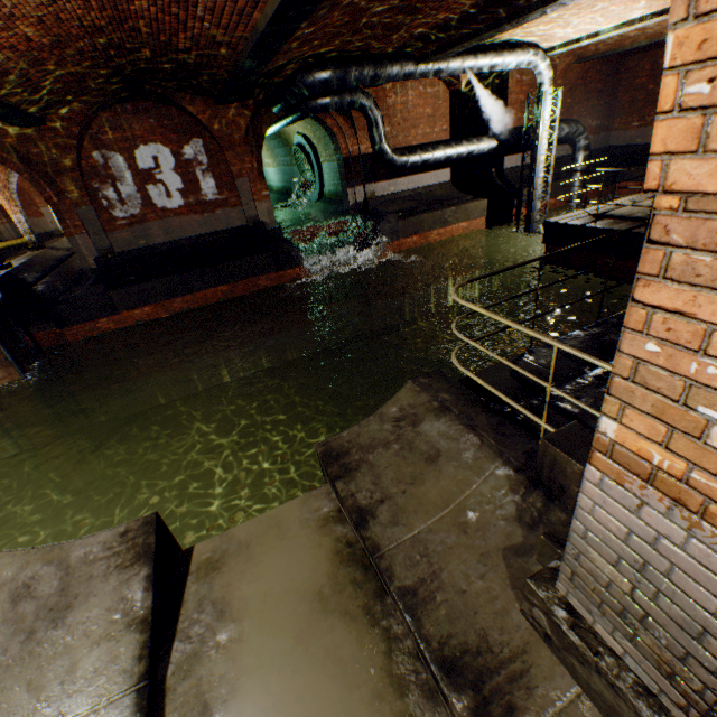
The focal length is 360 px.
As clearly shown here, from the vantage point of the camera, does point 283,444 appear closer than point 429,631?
No

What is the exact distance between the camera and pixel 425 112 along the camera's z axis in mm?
14727

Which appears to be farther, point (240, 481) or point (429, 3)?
point (240, 481)

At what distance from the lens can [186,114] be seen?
38.1 ft

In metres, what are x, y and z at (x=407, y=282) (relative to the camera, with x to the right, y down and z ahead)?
(2.06, -3.19, 15.13)

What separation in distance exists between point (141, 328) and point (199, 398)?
10.3ft

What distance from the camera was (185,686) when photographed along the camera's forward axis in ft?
7.84

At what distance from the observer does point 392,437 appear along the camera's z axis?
3.80m

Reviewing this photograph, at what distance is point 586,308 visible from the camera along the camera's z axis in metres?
10.4

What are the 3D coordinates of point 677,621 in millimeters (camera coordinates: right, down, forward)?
(1247, 1028, 1402)

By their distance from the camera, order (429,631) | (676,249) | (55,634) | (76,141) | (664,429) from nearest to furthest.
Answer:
1. (676,249)
2. (664,429)
3. (429,631)
4. (55,634)
5. (76,141)

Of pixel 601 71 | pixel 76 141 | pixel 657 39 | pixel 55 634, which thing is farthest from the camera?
pixel 601 71

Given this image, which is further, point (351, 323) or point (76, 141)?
point (351, 323)

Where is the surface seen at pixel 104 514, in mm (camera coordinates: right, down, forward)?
(-7277, 4482, 10281)

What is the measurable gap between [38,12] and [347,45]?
6.35m

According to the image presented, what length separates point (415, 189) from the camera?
1584cm

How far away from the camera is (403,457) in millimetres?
3555

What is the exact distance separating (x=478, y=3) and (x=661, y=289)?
8.56 m

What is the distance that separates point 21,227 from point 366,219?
60.1ft

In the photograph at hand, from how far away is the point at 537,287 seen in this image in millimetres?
4277

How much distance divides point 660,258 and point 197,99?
1320 centimetres

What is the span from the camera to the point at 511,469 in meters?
2.92

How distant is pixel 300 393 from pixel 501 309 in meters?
10.1
